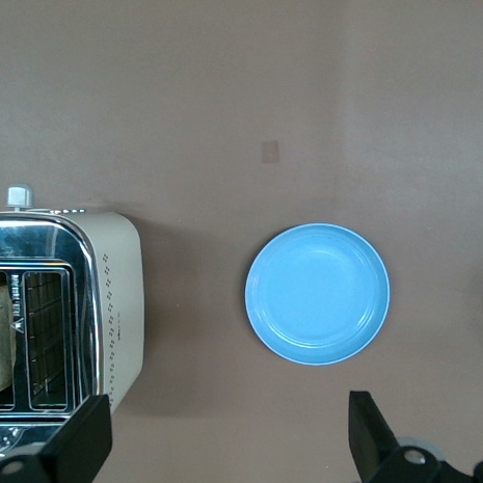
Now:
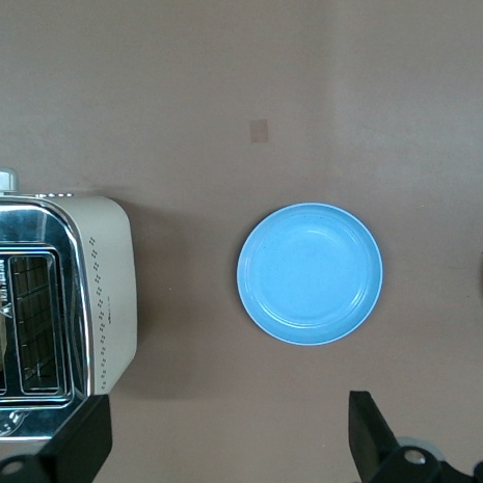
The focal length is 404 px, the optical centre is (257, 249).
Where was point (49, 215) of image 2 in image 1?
[65, 231]
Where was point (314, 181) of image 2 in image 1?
[323, 202]
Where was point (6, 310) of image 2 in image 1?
[18, 325]
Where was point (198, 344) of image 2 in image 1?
[204, 361]
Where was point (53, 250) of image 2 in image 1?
[67, 267]
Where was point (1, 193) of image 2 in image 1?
[17, 209]
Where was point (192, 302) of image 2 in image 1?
[199, 320]
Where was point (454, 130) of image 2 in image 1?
[461, 155]
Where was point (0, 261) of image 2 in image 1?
[15, 276]
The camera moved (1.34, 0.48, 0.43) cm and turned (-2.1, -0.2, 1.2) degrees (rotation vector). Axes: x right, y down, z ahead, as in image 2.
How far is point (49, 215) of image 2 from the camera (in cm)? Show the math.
In image 1: (65, 231)
Lens distortion: small
Without the rotation = (65, 231) rotated by (2.1, 0.2, -1.2) degrees = (66, 220)
Parallax in x = 66 - 49 = 17 px
Pixels from centre = 66 - 257 = -191 px
Depth = (focal length × move right - pixels from centre × move ahead) / parallax = (404 × 1.34 - (-191) × 0.43) / 17 = (541.36 - (-82.13)) / 17 = 623.49 / 17 = 36.7 cm
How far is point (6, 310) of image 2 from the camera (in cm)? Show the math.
In image 1: (18, 325)
Lens distortion: small
Without the rotation = (18, 325) rotated by (2.1, 0.2, -1.2) degrees = (23, 315)
Parallax in x = 23 - 6 = 17 px
Pixels from centre = 23 - 257 = -234 px
Depth = (focal length × move right - pixels from centre × move ahead) / parallax = (404 × 1.34 - (-234) × 0.43) / 17 = (541.36 - (-100.62)) / 17 = 641.98 / 17 = 37.8 cm
